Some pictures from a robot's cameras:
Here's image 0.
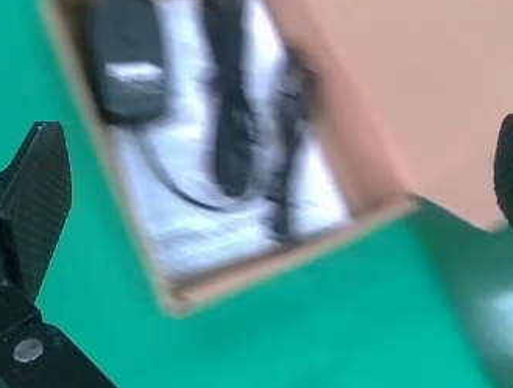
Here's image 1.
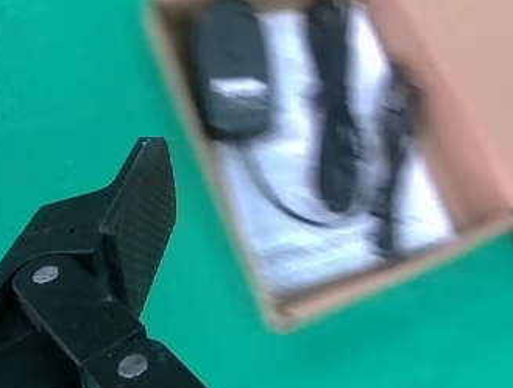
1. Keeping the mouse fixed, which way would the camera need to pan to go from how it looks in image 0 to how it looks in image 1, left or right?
left
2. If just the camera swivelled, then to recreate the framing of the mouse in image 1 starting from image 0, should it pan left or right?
left
